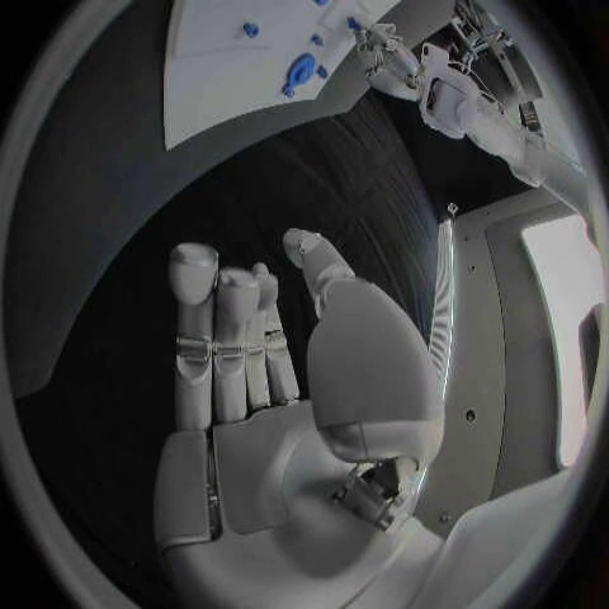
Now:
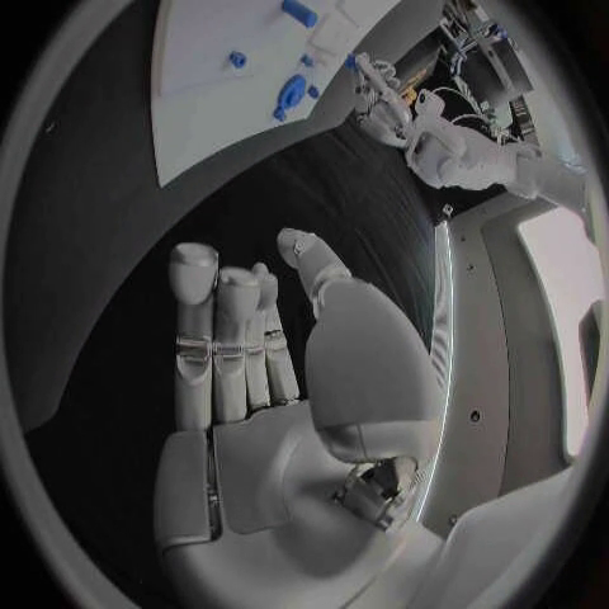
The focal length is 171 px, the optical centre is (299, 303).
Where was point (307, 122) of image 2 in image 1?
[315, 103]
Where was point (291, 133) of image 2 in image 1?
[298, 113]
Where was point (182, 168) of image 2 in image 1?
[189, 132]
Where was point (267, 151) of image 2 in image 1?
[274, 129]
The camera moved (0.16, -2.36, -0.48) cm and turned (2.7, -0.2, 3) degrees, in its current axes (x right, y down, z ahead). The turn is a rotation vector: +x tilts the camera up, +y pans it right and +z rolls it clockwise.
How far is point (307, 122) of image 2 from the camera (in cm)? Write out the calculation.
In image 1: (315, 103)
Lens distortion: too large to triangulate
Depth ≈ 38.8 cm
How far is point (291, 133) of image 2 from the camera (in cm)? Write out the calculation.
In image 1: (298, 113)
Lens distortion: too large to triangulate
Depth ≈ 37.9 cm
